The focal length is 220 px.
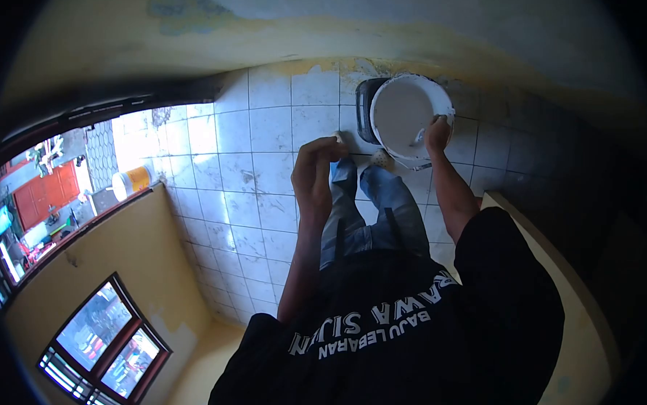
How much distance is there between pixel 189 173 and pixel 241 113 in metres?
0.738

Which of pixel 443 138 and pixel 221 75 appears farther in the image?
pixel 221 75

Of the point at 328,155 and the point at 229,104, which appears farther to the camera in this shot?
the point at 229,104

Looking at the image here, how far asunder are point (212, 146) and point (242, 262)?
43.30 inches

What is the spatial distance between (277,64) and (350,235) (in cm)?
119.5

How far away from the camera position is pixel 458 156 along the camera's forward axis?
4.151ft

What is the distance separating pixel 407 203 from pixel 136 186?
241.4 centimetres

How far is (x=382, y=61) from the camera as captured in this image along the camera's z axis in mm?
1104

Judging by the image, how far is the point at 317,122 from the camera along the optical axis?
133.6 cm

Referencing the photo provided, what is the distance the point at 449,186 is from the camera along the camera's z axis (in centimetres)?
44.2

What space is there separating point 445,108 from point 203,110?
5.356 feet

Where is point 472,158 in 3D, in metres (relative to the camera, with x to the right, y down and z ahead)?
(0.991, -0.293, 1.221)

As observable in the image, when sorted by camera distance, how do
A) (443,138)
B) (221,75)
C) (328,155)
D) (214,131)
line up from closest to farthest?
(328,155), (443,138), (221,75), (214,131)

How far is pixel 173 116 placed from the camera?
59.77 inches

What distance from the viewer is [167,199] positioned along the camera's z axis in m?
1.877

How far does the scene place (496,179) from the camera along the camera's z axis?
1229mm

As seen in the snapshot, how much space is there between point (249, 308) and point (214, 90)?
2.240 meters

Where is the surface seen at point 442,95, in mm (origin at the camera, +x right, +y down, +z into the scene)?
(384, -345, 584)

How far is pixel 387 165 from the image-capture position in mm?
1321

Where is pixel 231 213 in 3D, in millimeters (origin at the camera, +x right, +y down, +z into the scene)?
(-771, 91, 1760)

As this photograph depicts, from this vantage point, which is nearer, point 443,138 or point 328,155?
point 328,155

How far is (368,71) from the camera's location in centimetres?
113.0

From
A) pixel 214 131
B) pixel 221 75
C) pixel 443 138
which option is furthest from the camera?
pixel 214 131
